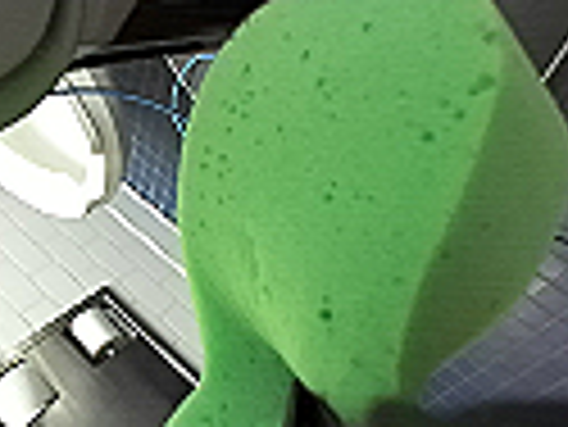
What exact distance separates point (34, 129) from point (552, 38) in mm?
851

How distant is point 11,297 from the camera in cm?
99.6

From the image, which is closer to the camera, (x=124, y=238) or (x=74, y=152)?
(x=74, y=152)

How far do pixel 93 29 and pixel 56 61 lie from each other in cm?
5.0

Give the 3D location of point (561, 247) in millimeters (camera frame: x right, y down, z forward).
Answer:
(462, 57, 686)

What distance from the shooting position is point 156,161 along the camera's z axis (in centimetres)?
117.0

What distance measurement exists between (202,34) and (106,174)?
524 millimetres

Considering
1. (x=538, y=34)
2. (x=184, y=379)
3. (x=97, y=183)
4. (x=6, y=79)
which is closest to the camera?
(x=6, y=79)

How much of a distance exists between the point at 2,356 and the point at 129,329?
0.958 feet

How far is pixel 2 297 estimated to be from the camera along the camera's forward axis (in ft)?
3.241

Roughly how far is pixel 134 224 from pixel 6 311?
1.373ft

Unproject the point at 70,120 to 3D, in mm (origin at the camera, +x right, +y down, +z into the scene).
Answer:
(-394, -172, 710)

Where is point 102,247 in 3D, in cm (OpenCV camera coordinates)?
(-55.2, 10.4, 117.4)

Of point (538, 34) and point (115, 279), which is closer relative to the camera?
point (538, 34)

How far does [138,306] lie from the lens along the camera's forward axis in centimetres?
108.1

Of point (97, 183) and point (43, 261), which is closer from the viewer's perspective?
point (97, 183)

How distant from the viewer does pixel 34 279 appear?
1047 millimetres

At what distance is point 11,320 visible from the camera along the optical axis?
96.0cm

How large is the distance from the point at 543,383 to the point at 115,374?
940 mm

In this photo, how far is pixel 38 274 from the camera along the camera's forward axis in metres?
1.059

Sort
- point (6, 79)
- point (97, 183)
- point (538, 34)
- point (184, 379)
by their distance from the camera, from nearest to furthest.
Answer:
point (6, 79), point (538, 34), point (97, 183), point (184, 379)

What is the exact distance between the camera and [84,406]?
0.892 meters

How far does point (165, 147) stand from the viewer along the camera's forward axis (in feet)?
3.701
